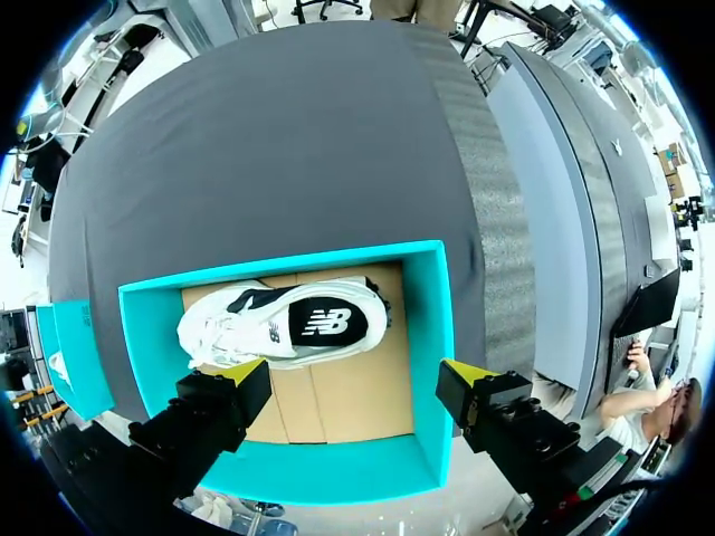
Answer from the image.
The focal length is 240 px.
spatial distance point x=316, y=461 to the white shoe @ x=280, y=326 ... 0.238m.
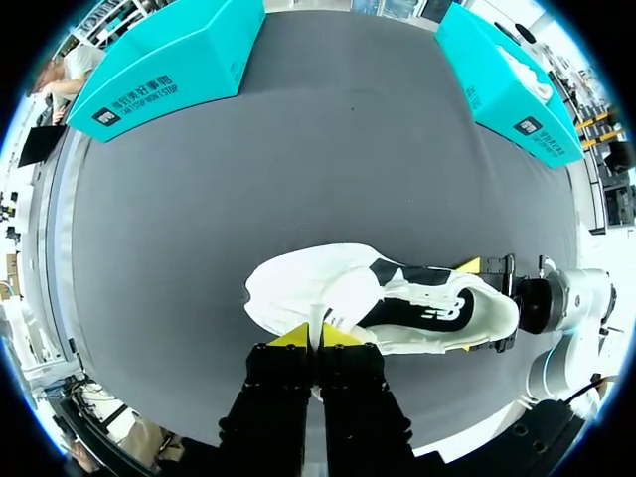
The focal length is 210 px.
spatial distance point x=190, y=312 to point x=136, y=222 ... 0.171m.
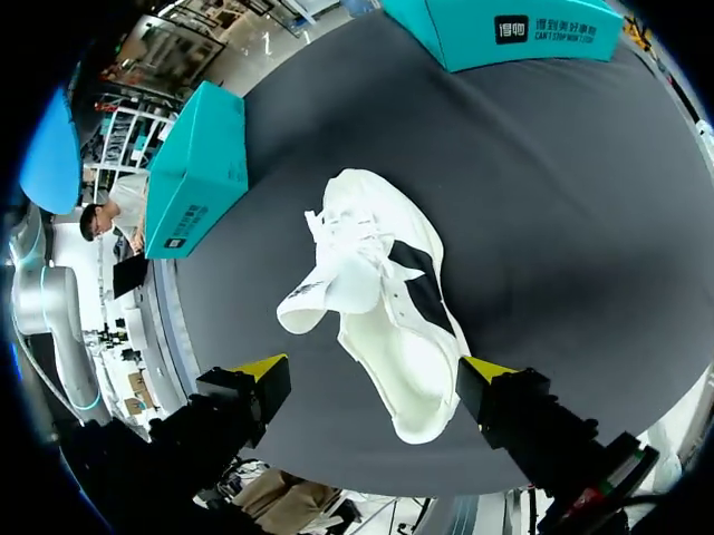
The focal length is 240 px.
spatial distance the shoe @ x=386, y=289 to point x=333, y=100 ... 0.330m.
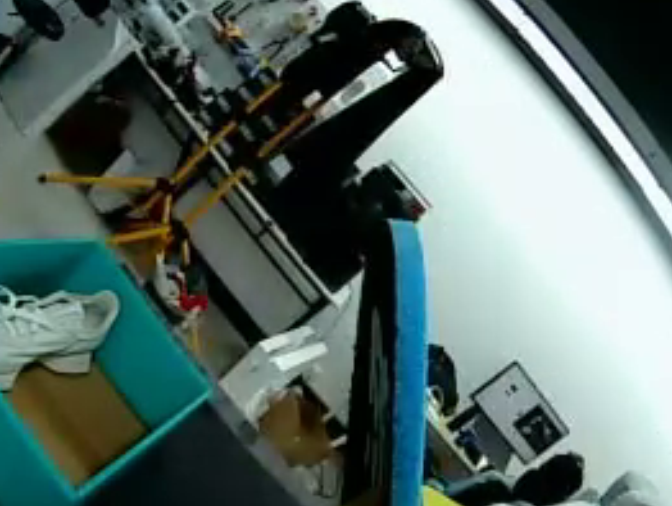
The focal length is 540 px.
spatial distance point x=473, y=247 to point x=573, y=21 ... 1.453m.
